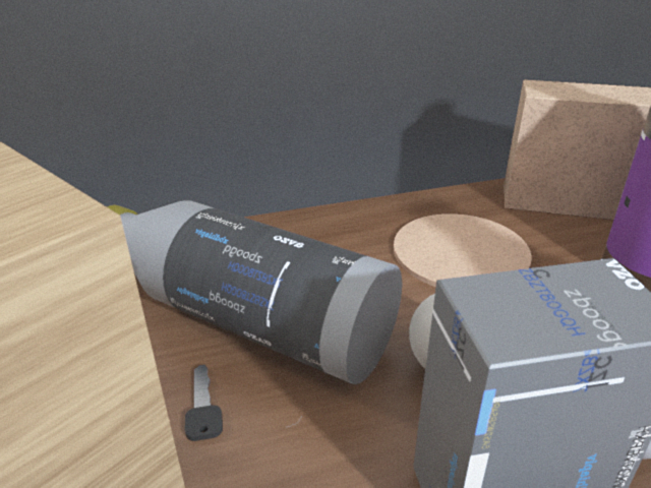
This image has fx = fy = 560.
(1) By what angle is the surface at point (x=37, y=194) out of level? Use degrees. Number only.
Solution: 0
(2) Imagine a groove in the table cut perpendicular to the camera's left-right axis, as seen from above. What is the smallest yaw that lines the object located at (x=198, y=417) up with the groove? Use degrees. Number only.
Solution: 11
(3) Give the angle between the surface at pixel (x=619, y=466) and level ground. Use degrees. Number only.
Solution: 90
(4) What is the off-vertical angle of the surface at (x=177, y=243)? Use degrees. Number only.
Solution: 50
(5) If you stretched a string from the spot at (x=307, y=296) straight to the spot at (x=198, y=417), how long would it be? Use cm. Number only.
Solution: 8
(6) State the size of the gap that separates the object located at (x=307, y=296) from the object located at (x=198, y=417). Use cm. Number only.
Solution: 2
